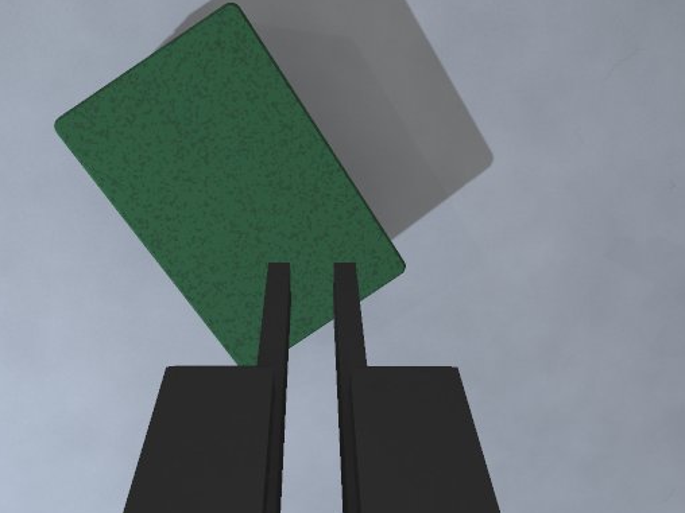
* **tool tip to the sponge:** 7.5cm.
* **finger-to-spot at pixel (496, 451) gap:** 18.7cm.
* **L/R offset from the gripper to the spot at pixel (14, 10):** 10.3cm to the left.
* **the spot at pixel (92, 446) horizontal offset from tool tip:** 9.0cm to the left.
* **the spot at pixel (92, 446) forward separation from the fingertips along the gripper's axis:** 4.9cm.
